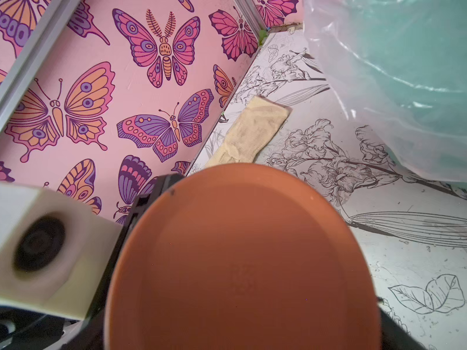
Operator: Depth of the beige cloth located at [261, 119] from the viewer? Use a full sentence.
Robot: The beige cloth located at [261, 119] lies at roughly 481 millimetres from the camera.
